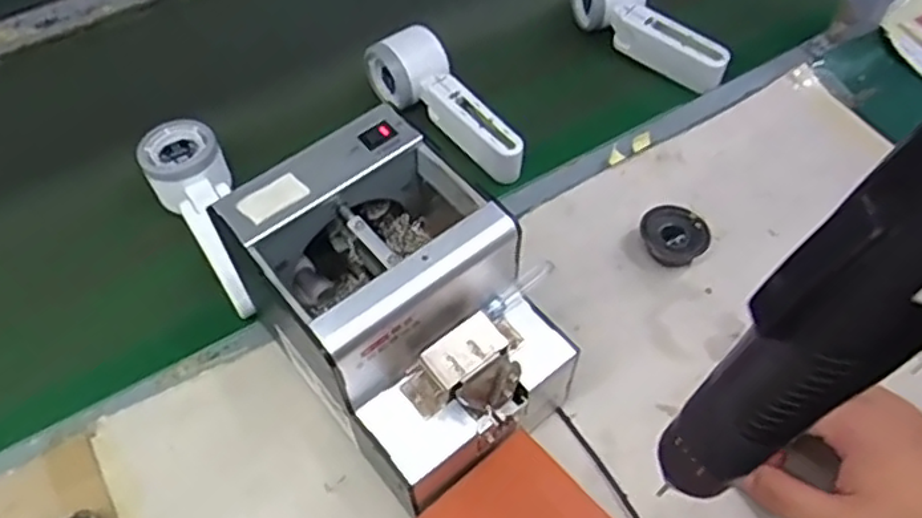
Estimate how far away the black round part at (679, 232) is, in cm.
55.2
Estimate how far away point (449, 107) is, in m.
0.588
